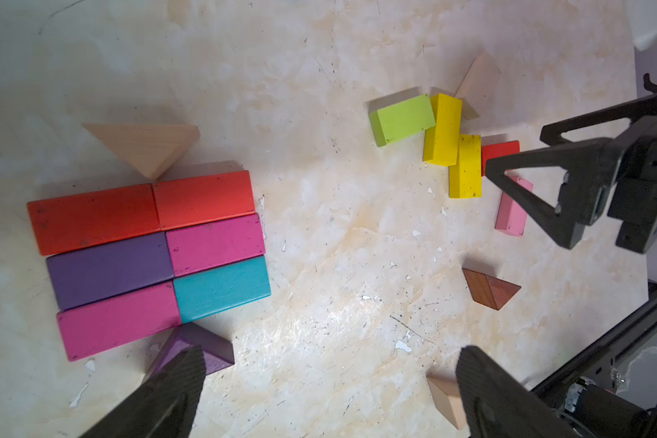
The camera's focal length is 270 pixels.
Gripper pointing at the purple triangle at pixel 212,347 with under 5 centimetres of offset from its axis? True or false?
Answer:
false
Do we move right or left to line up with the tan triangle at pixel 147,146?
Answer:
left
Estimate how far from the lens the purple triangle at pixel 212,347 is. Use cm.
Answer:
17.8 centimetres
Estimate how far from the lens the tan triangle at pixel 147,146 is. Use cm.
Answer:
15.3 centimetres
